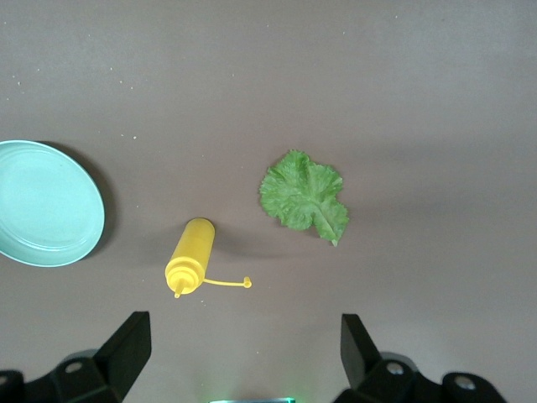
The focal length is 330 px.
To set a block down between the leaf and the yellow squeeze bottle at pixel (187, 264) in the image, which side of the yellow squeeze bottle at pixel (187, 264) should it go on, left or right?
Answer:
right
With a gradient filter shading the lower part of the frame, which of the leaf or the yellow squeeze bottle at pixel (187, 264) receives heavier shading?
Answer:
the yellow squeeze bottle
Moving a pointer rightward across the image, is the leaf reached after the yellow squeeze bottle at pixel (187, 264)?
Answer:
yes
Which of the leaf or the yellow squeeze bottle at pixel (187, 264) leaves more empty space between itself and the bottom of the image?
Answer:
the leaf
